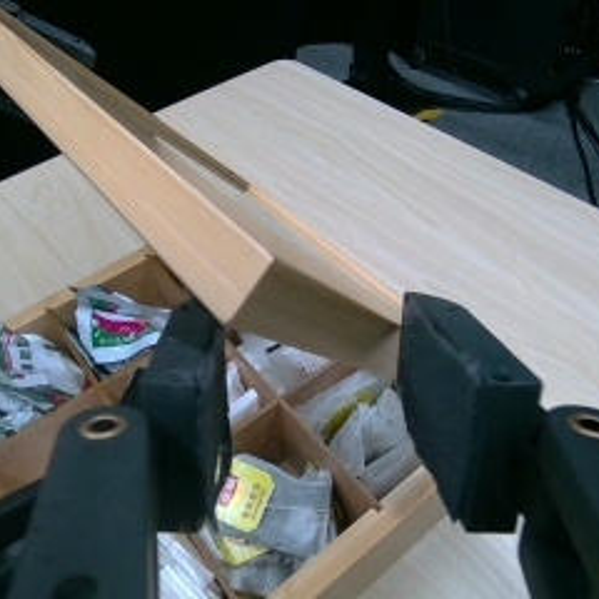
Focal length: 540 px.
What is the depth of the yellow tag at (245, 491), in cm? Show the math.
Actual size ≈ 2.8 cm
Opposite edges: (233, 524), (256, 466)
Size in the image = √((256 − 233)² + (524 − 466)²) = 62 px
Depth = focal length × actual size ÷ size in the image = 540 × 2.8 ÷ 62 = 24.4 cm
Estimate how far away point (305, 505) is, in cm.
25.0
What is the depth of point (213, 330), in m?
0.086
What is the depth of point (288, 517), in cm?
25.0
